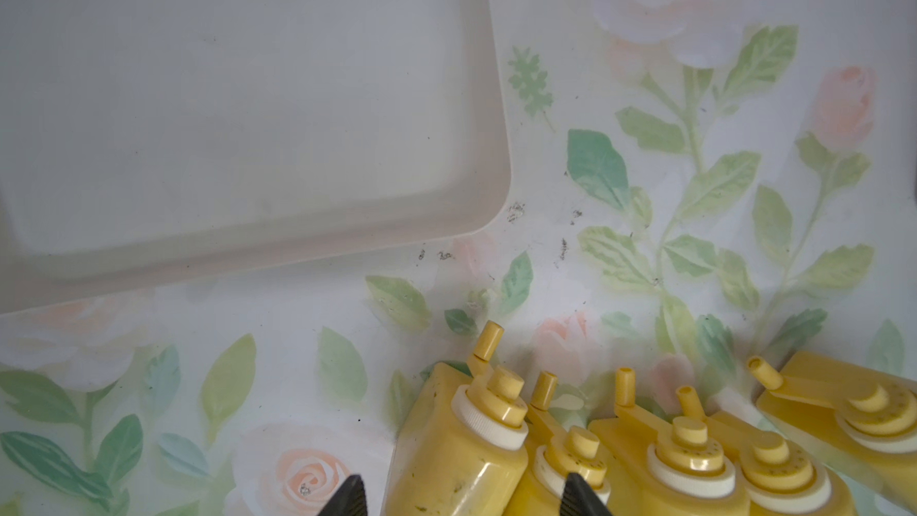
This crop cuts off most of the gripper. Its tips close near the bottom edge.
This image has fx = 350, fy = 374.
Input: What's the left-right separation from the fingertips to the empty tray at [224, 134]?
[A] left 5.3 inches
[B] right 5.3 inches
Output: A
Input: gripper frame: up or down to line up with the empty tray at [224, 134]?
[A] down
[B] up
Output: B
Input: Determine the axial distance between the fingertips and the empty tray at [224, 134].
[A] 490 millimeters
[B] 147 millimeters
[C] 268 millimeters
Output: B
